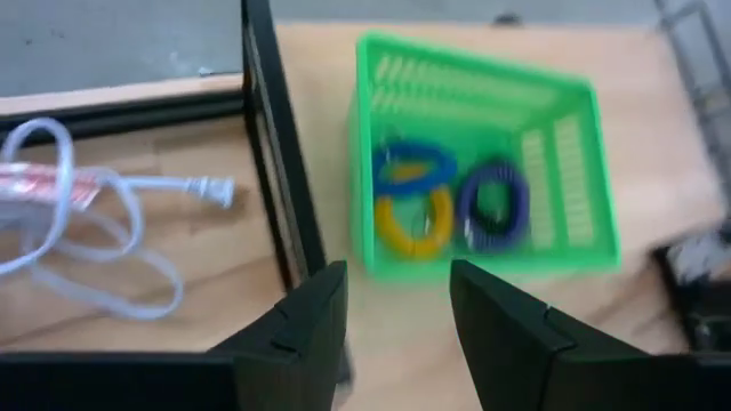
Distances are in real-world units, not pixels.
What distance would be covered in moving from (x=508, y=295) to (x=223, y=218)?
0.288 metres

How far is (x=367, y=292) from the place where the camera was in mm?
357

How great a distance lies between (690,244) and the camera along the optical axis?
0.519 metres

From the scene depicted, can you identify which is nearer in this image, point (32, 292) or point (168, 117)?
point (32, 292)

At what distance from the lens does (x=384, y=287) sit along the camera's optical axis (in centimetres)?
36.5

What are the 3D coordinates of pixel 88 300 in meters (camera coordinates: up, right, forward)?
(-0.069, -0.211, 0.275)

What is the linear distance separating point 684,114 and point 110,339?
0.538m

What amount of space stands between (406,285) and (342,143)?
201 millimetres

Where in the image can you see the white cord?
(85,257)

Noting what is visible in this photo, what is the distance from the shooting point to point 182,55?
114.4cm

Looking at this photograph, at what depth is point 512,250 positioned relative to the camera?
0.248m

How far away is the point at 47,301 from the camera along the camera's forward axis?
0.267 meters

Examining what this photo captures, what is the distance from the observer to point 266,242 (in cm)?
33.1

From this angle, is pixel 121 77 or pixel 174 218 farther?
pixel 121 77

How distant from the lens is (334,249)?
0.207m

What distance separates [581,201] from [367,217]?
142 millimetres

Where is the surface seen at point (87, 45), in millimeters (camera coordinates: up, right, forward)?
(474, -813, 1057)

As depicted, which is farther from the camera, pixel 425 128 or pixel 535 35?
pixel 535 35
